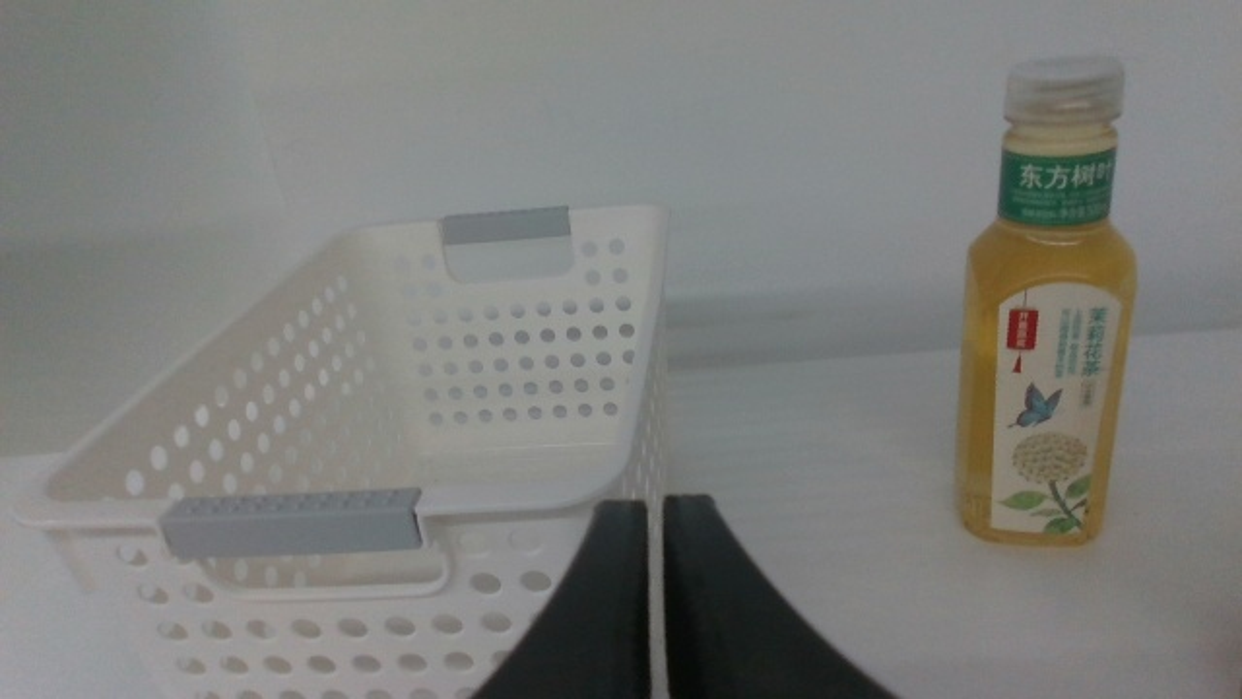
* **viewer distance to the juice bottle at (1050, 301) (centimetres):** 34
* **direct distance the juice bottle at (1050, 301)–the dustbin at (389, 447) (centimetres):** 34
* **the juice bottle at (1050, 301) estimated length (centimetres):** 20
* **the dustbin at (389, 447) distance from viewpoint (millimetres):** 496
